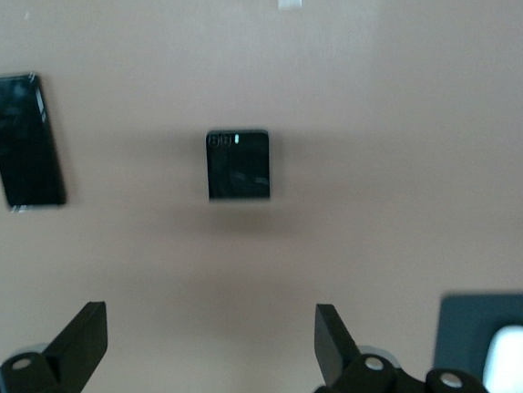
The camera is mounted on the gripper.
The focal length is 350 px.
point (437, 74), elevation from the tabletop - 0 mm
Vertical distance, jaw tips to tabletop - 262 mm
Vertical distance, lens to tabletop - 401 mm
